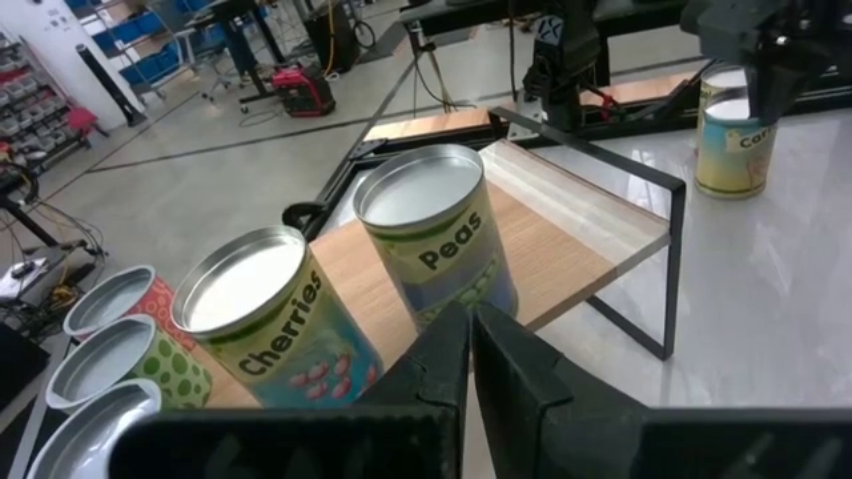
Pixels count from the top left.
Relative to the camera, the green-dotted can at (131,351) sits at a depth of 25.8 centimetres.
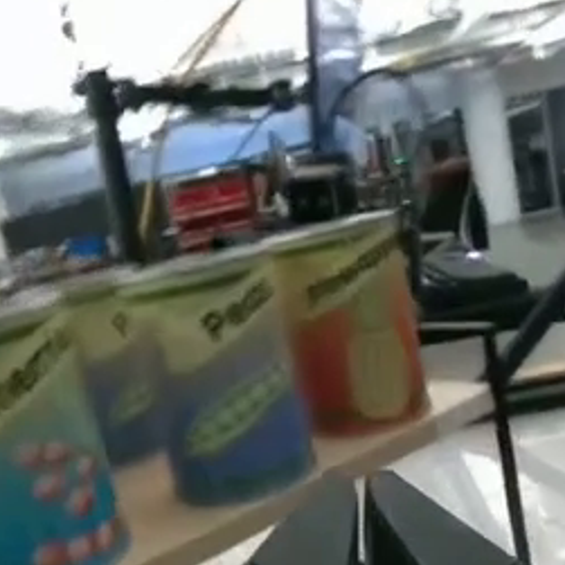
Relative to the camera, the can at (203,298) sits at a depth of 27.9 centimetres.
